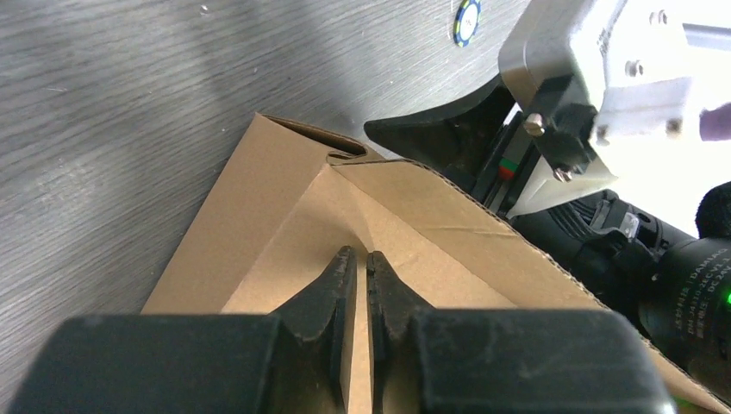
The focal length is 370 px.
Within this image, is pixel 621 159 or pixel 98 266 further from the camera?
pixel 98 266

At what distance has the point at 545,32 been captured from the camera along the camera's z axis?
0.325 feet

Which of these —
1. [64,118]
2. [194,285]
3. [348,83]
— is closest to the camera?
[64,118]

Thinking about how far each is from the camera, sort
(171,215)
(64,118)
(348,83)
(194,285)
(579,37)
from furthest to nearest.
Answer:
1. (348,83)
2. (171,215)
3. (194,285)
4. (64,118)
5. (579,37)

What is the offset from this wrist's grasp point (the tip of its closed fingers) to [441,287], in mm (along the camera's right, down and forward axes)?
(33, 14, 1)

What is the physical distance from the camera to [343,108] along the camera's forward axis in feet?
0.794

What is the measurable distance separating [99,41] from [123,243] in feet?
0.275

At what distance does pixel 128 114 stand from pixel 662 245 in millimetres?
227

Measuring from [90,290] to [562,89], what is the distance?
7.71 inches

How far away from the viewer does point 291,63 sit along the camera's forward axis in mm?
195

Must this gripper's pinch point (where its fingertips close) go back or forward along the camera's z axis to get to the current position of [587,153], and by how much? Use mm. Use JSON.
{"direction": "back", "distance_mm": 45}

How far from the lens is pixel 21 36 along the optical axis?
112 mm

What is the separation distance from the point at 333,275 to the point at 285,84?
128 mm

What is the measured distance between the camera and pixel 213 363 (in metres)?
0.031

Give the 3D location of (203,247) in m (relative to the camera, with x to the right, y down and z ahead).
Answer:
(-0.071, 0.017, 0.163)

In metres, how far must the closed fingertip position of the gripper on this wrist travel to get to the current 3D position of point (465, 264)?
0.043

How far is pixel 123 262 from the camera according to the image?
0.553 feet

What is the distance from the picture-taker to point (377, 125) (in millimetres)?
242

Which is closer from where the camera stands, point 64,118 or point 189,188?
point 64,118

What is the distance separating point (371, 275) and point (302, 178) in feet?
0.153

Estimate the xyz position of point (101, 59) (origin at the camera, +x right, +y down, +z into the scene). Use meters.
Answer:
(-0.093, -0.053, 0.130)

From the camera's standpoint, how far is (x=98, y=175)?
14.5 centimetres

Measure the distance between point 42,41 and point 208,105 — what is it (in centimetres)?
6.1

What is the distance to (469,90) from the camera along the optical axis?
0.382m

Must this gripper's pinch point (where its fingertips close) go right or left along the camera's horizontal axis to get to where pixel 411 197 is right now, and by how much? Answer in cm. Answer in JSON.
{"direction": "right", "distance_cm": 1.8}

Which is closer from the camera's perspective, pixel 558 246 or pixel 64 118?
pixel 64 118

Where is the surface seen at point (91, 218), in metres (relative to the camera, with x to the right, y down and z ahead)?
(-0.111, 0.004, 0.150)
